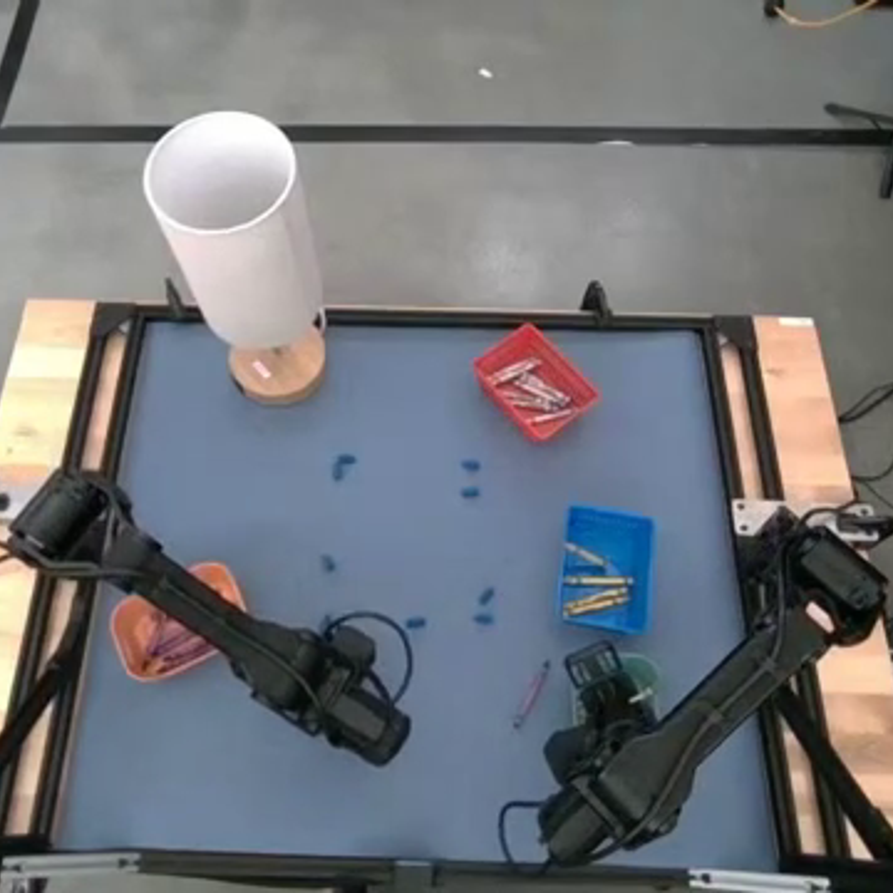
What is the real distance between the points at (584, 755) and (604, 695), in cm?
6.4
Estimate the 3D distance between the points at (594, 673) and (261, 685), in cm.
34.2
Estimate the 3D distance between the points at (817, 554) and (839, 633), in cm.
6.8
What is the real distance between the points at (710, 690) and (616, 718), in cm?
17.0
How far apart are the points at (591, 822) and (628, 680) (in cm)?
17.9
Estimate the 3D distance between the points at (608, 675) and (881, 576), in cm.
27.6
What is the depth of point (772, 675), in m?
0.626
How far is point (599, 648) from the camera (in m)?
0.820
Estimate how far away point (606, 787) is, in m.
0.648
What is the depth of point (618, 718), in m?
0.785
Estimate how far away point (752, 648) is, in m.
0.632
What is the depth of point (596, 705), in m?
0.831
